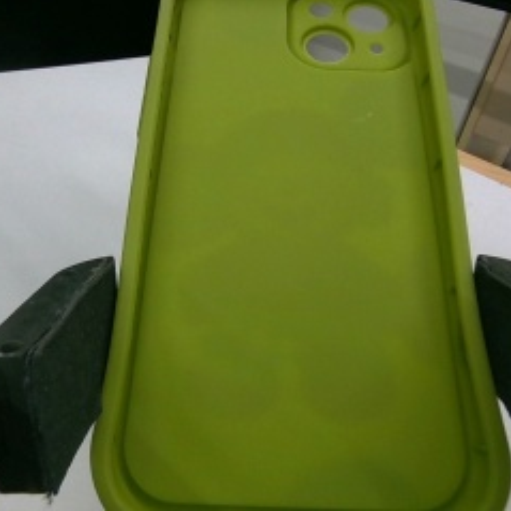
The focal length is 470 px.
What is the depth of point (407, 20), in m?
0.123
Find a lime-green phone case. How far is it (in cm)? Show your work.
Position in the image: (300, 398)
Edge pixels: (122, 254), (467, 254)
Size in pixels = 467 - 122 = 345 px
Actual size ≈ 6.5 cm
Depth = focal length * actual size / size in pixels = 470 * 6.5 / 345 = 8.9 cm
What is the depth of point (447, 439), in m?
0.079
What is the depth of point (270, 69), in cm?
11.5
